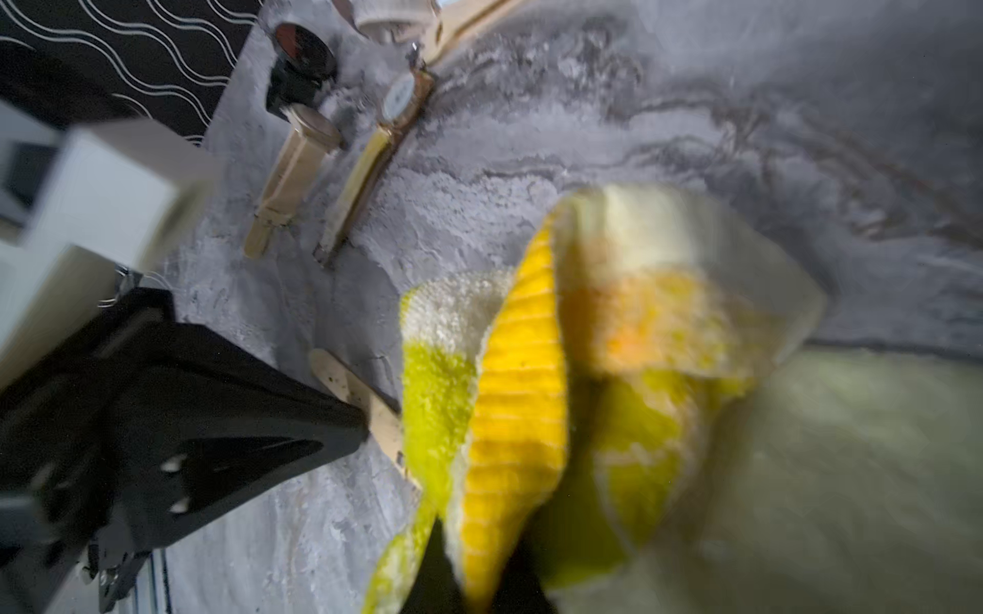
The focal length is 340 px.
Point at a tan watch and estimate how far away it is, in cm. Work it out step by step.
Location: (411, 88)
Edge pixels: (314, 255), (422, 70)
Span in pixels = sqrt((422 - 314)^2 + (255 - 70)^2) = 214 px
Physical span ≈ 11.6 cm
Distance from the camera = focal length * physical span / span in pixels = 340 * 11.6 / 214 = 18.4 cm
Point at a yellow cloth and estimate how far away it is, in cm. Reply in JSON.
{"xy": [561, 410], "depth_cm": 6.5}
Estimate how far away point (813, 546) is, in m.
0.074
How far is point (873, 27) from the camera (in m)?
0.088
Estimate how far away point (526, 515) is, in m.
0.064
